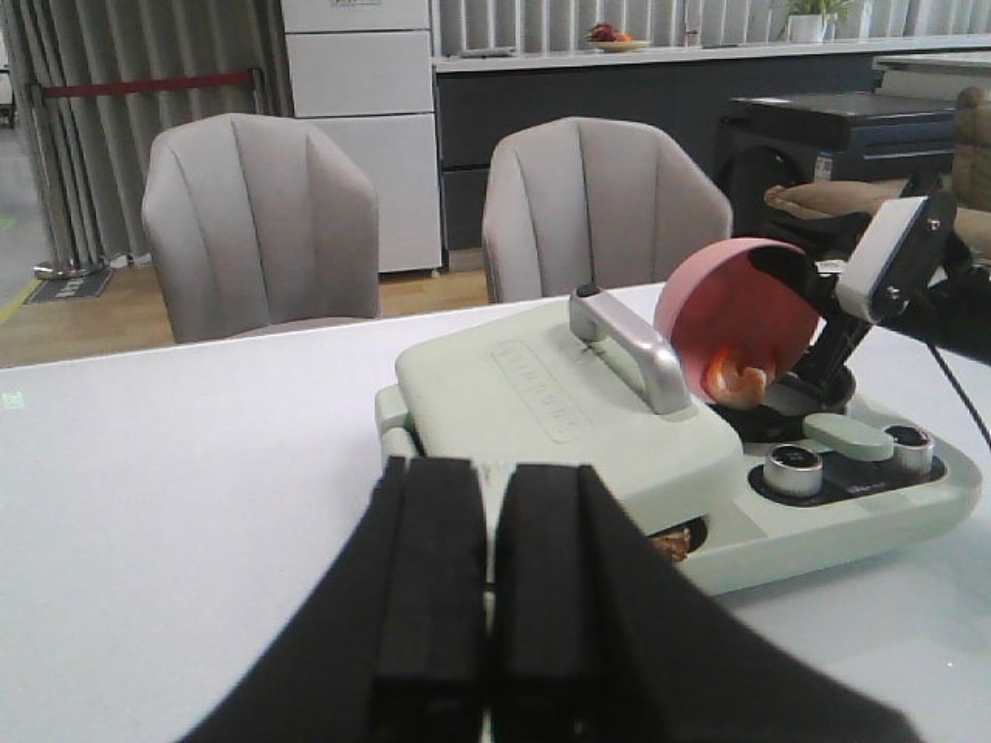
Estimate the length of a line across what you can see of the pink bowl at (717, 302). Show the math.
True size ≈ 9.4 cm
Edges: (712, 244), (755, 366)
Apparent size = √((755 - 712)² + (366 - 244)²) = 129 px
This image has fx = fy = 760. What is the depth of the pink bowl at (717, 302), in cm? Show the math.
Distance = focal length · true size / apparent size = 760 · 9.4 / 129 = 55.4 cm
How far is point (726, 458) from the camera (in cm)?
40.6
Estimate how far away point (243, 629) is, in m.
0.460
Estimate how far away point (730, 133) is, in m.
2.440
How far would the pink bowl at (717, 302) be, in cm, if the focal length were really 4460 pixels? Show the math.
Distance = focal length · true size / apparent size = 4460 · 9.4 / 129 = 325.0 cm
